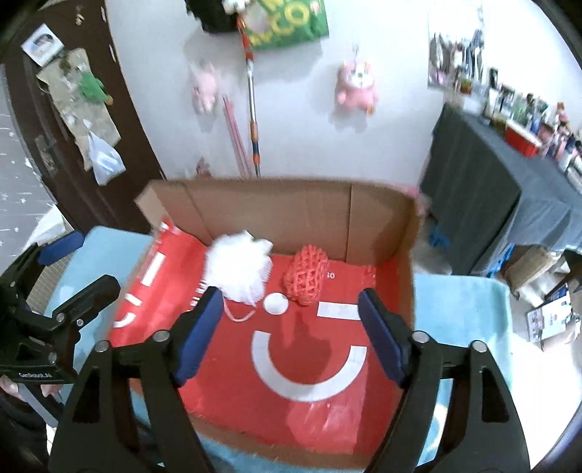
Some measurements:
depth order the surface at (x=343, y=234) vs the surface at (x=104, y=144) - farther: The surface at (x=104, y=144)
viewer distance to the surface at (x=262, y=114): 104.3 cm
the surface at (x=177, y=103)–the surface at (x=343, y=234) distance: 133.4 cm
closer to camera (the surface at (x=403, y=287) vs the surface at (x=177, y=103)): The surface at (x=403, y=287)
